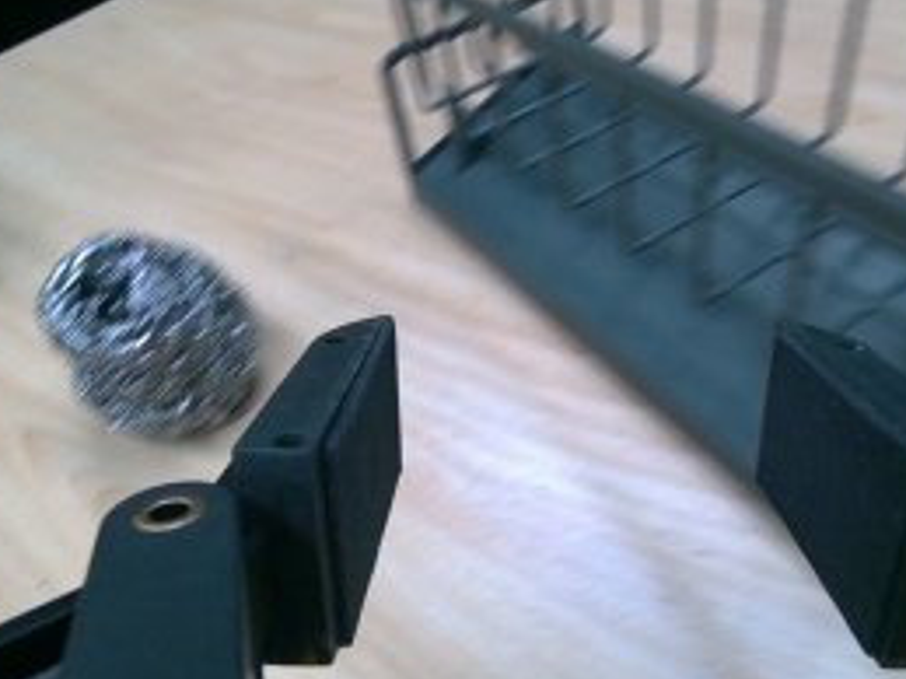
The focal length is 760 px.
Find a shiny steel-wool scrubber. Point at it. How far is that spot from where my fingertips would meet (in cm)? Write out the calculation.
Where the fingertips would meet: at (579, 408), depth ≈ 11.2 cm
Shiny steel-wool scrubber: at (155, 330), depth ≈ 20.9 cm
Forward = object depth − fingertip depth = 20.9 − 11.2 = 9.7 cm
Right of the fingertips ≈ -10.9 cm
Down from the fingertips ≈ -1.4 cm
Total distance = √(forward² + right² + down²) = √(9.7² + (-10.9)² + (-1.4)²) = 14.7 cm
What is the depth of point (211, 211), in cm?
32.5
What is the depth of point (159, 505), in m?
0.070
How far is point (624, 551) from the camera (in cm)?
19.3
